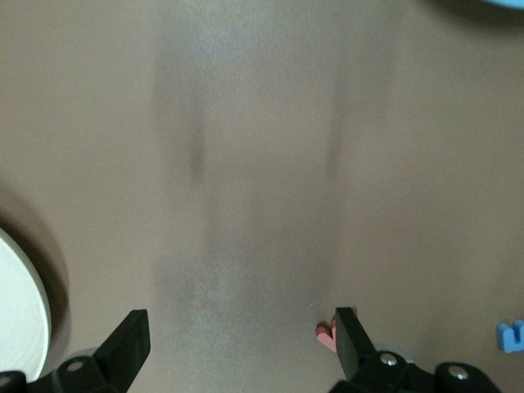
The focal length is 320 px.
To center the red letter seen at 326,334 on the gripper's axis, what sideways and vertical motion is required in cm? Round it. Tell me briefly. You'd go 6 cm right and 6 cm down.
How far to go forward till I'm level with the red letter seen at 326,334 in cm? Round it. Tell me briefly. 9 cm ahead.
